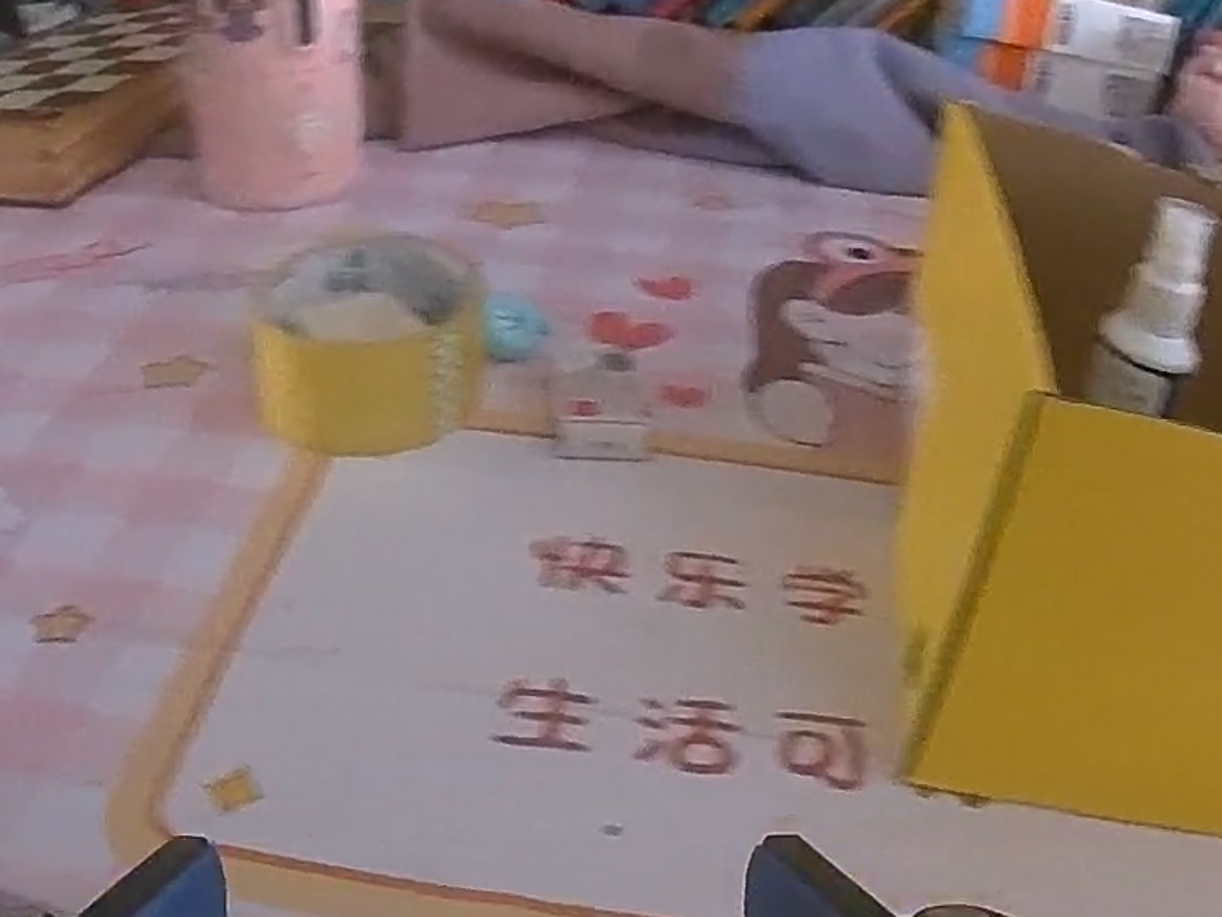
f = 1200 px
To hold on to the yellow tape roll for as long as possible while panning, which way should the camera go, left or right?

left

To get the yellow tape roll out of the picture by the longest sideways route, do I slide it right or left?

right

